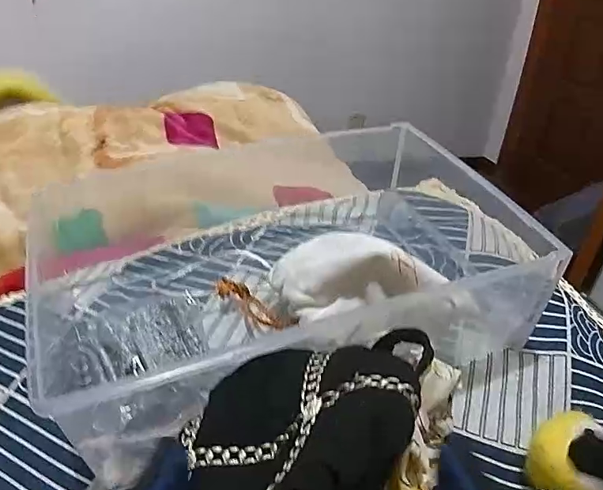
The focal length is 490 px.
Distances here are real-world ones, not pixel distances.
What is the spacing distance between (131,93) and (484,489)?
155.5 centimetres

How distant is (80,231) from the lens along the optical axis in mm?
283

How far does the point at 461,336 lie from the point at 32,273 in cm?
20.9

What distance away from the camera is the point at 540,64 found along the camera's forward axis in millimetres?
1993

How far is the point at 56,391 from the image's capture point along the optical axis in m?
0.162

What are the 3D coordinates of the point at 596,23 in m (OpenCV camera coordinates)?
(1.235, -1.018, 1.665)

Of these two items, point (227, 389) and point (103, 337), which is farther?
point (103, 337)

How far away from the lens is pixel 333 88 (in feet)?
5.849

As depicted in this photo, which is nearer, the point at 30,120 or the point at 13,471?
the point at 13,471

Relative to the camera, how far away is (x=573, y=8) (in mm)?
1754

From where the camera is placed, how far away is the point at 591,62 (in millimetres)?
1742

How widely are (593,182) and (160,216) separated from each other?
2.066m

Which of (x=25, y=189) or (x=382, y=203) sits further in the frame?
(x=25, y=189)

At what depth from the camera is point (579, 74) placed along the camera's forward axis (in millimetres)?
1808

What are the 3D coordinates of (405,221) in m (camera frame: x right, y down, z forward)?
(0.076, -0.018, 0.352)

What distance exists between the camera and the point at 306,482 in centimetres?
9.6

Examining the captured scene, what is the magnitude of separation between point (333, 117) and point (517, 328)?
1.686 m

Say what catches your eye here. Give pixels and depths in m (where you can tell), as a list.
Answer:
- black cloth [299,468]: 0.101 m
- clear box [292,286]
